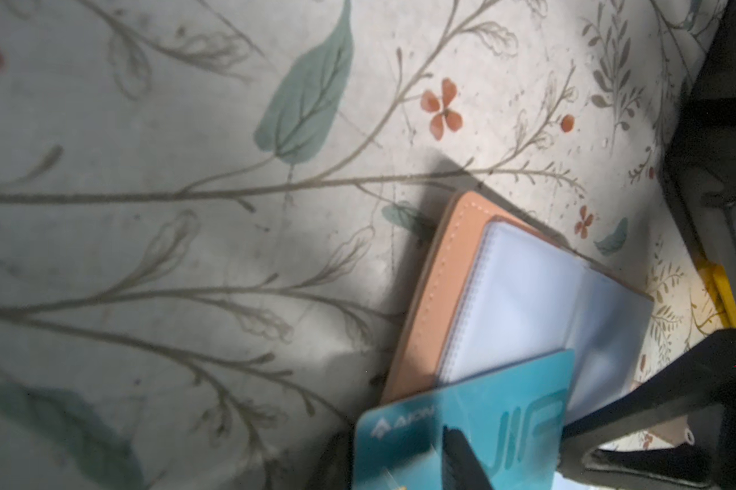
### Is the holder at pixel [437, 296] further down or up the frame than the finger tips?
The holder at pixel [437, 296] is further up in the frame.

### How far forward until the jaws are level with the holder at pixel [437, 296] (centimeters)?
Roughly 1.9 centimeters ahead of the tips.

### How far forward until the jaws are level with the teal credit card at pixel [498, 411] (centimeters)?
Roughly 2.0 centimeters ahead of the tips.

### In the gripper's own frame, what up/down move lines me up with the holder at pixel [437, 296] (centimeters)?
Go 3.0 centimeters up.

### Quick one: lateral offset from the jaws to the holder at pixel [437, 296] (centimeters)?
Best guess: 1.2 centimeters right.

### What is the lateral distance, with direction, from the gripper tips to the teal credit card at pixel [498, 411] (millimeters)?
My estimate is 33 millimeters right.

